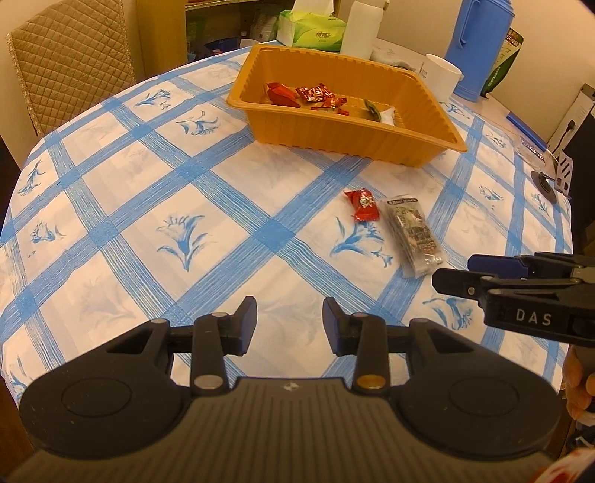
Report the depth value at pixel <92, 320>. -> 17.9cm
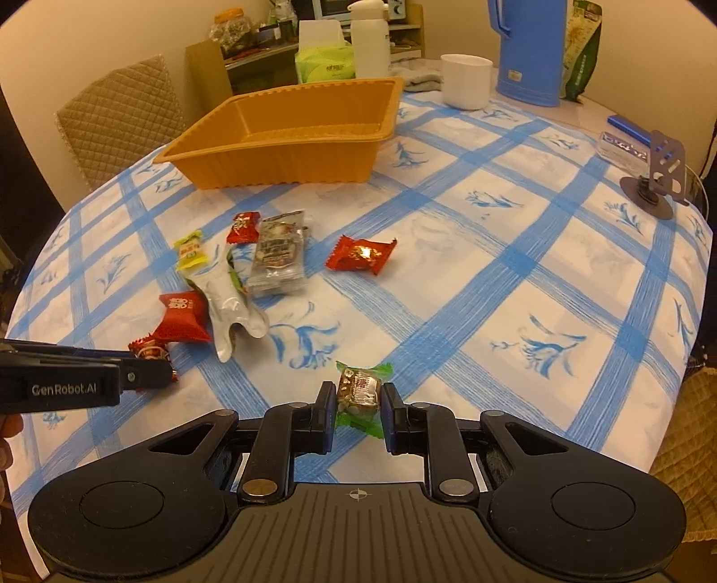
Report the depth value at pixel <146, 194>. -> 39.8cm
